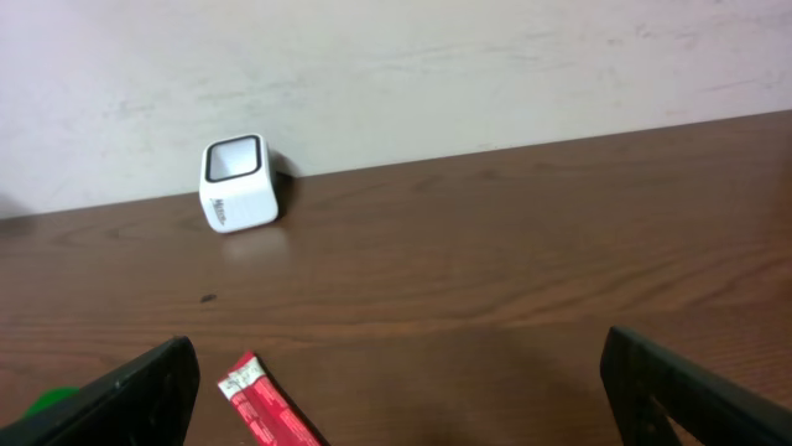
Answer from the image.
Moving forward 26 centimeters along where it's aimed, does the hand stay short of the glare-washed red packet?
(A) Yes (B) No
B
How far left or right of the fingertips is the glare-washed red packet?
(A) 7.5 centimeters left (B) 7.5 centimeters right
A
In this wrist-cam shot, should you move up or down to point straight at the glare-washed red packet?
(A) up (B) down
B
